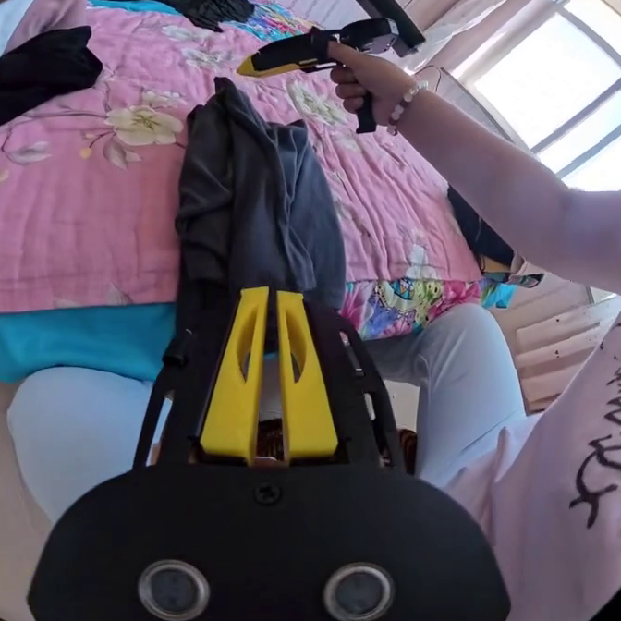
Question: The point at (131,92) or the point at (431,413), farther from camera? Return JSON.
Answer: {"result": "point at (431,413)"}

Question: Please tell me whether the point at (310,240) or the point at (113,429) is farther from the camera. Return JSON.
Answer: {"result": "point at (310,240)"}

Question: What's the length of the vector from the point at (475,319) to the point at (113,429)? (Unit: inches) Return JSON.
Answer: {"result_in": 23.0}

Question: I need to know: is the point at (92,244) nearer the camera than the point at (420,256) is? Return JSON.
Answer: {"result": true}

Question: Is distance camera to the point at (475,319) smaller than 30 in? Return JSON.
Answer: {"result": true}

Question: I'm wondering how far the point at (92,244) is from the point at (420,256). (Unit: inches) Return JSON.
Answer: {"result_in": 18.7}

